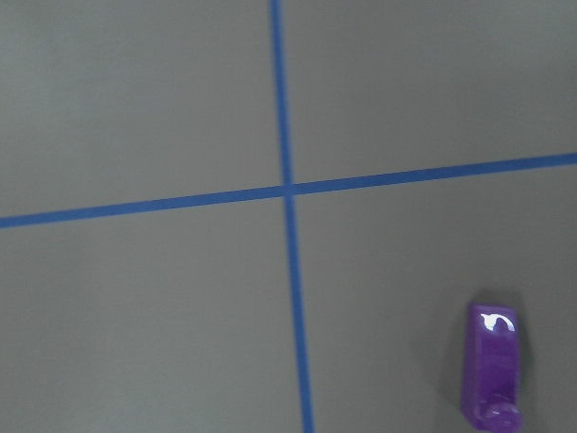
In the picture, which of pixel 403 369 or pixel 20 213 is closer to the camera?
pixel 403 369

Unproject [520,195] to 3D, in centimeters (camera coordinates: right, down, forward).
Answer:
(20.1, -1.8, 37.9)

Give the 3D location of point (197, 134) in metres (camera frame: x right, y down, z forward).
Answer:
(-0.084, -0.076, 0.405)

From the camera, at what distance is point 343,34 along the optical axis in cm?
39.8

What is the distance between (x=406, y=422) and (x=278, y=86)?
0.319 meters

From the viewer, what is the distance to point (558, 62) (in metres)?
0.381

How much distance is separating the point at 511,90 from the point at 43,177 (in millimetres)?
434

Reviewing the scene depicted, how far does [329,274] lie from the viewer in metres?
0.390

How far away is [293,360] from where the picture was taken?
1.277 feet

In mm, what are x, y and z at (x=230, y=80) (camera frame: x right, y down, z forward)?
(-53, -125, 405)

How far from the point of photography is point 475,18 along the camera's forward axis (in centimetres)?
38.8

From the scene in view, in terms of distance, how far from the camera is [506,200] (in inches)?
14.95

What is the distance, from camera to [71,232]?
0.412 metres

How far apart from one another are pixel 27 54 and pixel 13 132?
0.077 metres

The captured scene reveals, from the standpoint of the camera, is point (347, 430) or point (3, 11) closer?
point (347, 430)

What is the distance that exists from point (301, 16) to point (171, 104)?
144 millimetres

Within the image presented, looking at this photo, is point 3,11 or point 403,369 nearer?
point 403,369

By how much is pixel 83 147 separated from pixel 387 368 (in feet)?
1.131

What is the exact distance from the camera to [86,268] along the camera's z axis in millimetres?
409

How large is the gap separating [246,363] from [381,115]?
0.253m

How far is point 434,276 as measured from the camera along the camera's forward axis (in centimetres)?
38.3
